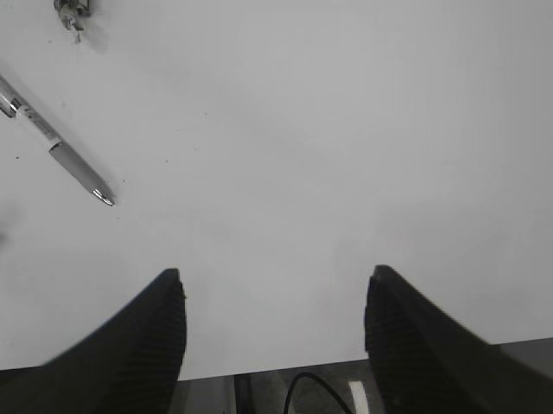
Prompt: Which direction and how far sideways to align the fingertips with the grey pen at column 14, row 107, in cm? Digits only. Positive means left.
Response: +17.3

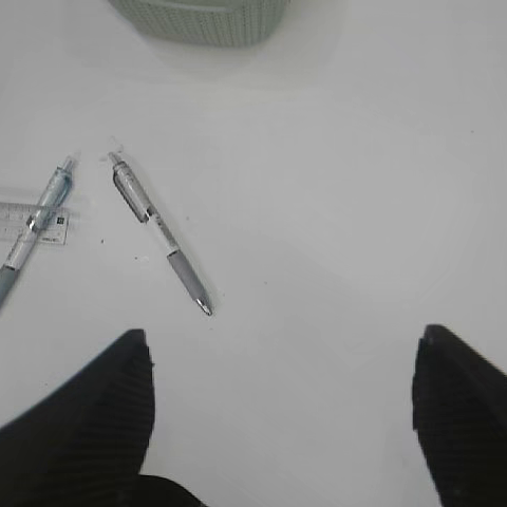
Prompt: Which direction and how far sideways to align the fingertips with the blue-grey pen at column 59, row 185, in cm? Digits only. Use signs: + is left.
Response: +16.7

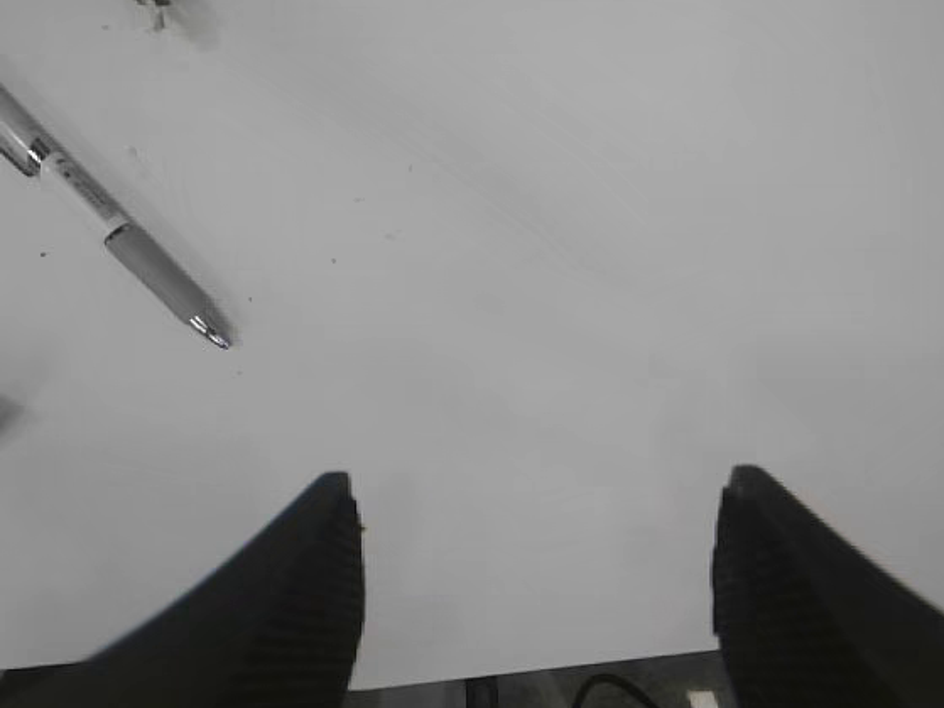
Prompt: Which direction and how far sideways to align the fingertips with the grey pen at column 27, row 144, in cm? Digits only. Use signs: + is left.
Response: +17.3

